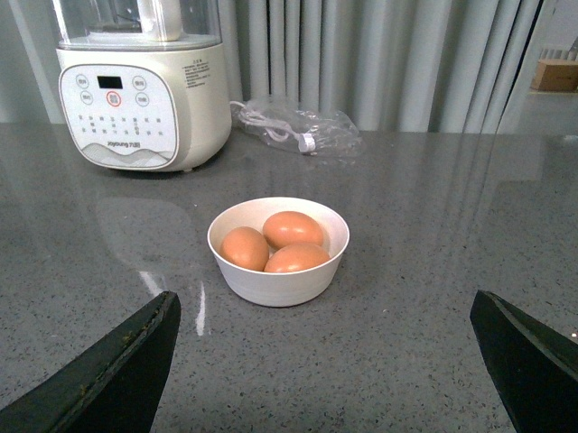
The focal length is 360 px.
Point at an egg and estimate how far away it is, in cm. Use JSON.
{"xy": [244, 247], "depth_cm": 29.2}
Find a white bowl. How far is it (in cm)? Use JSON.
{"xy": [287, 289], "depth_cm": 26.8}
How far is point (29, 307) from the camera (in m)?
0.29
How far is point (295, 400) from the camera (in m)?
0.22
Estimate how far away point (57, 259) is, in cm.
34.4
